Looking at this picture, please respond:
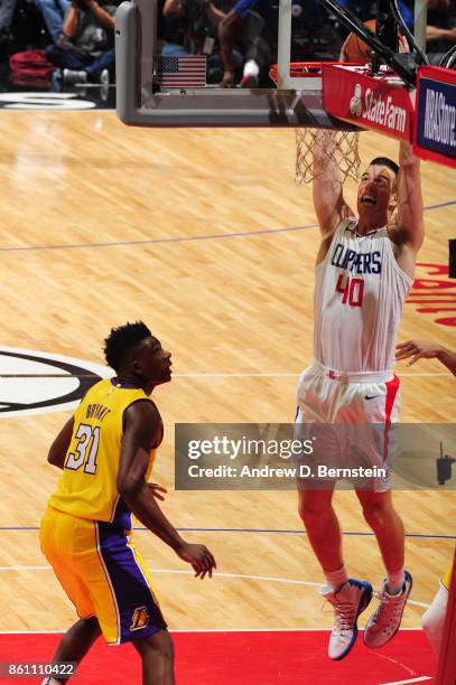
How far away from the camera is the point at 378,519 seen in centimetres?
1227

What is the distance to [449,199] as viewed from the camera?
90.9ft

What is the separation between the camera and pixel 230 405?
62.4 feet

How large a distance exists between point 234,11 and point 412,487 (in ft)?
21.7

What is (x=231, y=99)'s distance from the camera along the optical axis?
38.2 feet

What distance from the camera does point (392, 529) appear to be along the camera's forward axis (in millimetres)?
12291

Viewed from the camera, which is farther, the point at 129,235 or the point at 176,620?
the point at 129,235

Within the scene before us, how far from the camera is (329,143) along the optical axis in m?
12.7

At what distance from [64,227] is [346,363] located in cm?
1347

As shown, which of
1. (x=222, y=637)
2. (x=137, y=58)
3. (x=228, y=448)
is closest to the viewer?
(x=137, y=58)

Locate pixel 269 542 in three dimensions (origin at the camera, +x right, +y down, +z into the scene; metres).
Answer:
(0.22, 1.08, 15.84)

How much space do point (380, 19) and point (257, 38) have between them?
9587 millimetres

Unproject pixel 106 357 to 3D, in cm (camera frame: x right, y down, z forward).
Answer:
(-49, 6, 1189)

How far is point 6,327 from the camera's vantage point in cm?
2155

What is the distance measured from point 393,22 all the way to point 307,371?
81.5 inches

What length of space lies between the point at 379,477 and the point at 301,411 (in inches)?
20.8

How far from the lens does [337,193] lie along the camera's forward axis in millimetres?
12547

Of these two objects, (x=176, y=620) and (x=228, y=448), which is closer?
(x=176, y=620)

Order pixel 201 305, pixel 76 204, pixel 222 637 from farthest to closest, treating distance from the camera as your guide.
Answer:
pixel 76 204
pixel 201 305
pixel 222 637

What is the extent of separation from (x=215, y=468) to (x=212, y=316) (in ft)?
18.3

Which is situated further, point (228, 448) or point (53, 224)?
point (53, 224)

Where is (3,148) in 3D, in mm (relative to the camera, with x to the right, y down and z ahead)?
(-2284, -1982, 30010)

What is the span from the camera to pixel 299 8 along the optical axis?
15.3m
